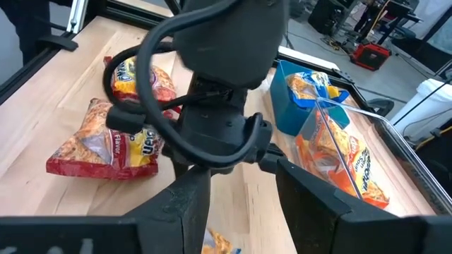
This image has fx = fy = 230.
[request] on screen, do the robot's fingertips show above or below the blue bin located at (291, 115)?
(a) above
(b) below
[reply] b
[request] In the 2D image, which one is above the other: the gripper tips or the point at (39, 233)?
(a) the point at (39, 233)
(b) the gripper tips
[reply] b
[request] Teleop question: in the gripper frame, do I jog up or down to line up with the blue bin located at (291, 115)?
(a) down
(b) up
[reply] a
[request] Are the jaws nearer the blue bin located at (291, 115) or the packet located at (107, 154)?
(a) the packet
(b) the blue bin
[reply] a
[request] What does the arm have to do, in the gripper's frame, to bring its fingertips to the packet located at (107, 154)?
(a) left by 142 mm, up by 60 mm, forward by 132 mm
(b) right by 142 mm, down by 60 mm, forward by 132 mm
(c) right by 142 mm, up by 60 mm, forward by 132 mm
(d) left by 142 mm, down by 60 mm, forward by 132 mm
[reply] d
